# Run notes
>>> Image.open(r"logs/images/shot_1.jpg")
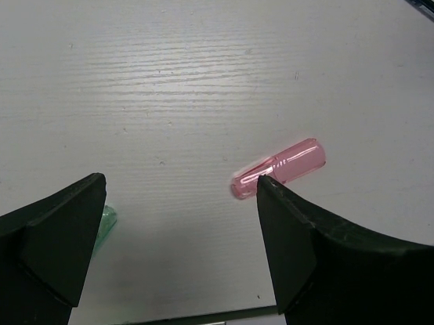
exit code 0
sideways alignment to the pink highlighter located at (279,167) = 80 mm to the right.
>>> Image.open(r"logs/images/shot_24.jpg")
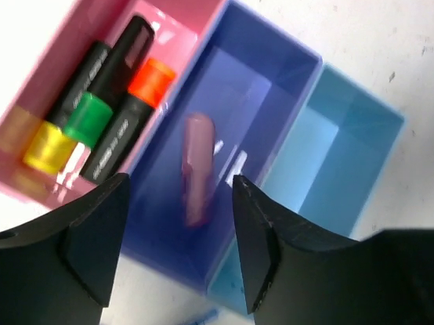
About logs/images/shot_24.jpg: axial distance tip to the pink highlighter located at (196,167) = 52 mm.
